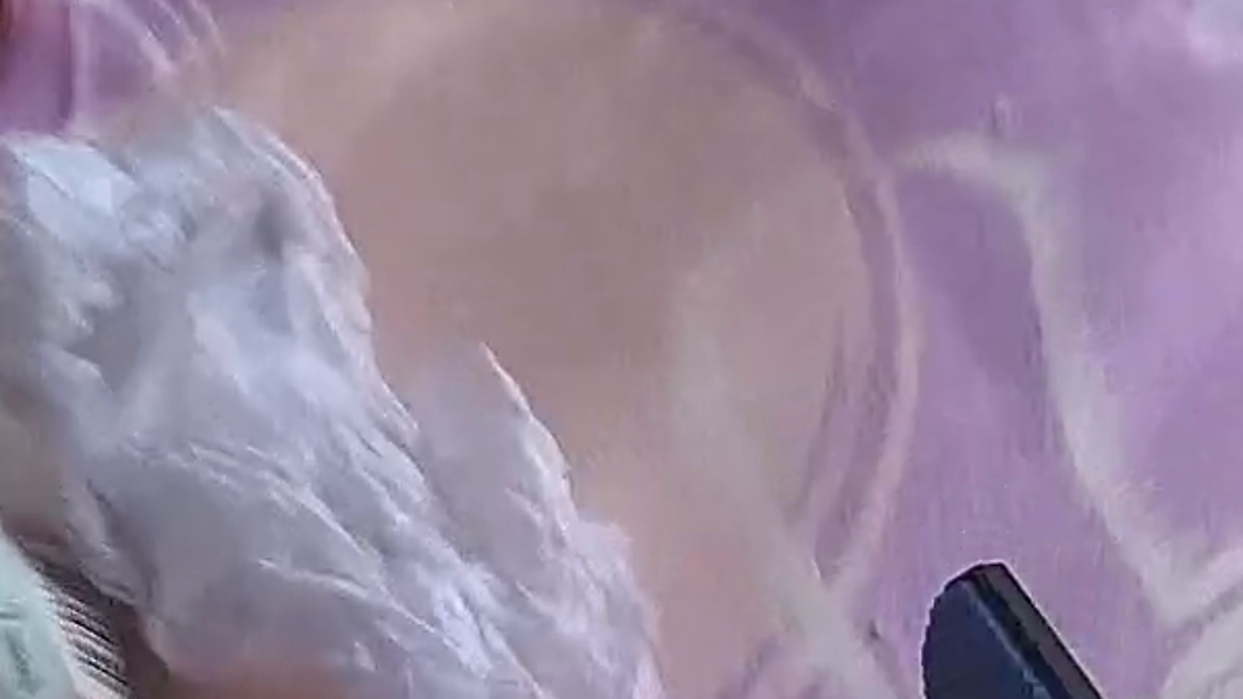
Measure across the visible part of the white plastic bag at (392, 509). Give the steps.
True size ≈ 4.7 cm
Opposite edges: (236, 675), (510, 384)
Apparent size = √((510 - 236)² + (675 - 384)²) = 400 px
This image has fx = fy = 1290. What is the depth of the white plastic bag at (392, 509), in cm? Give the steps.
Depth = focal length · true size / apparent size = 1290 · 4.7 / 400 = 15.2 cm
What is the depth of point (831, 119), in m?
0.174
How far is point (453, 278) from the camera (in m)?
0.178
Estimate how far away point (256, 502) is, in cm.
13.7
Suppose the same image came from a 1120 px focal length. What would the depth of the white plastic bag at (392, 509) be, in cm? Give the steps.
Depth = focal length · true size / apparent size = 1120 · 4.7 / 400 = 13.2 cm
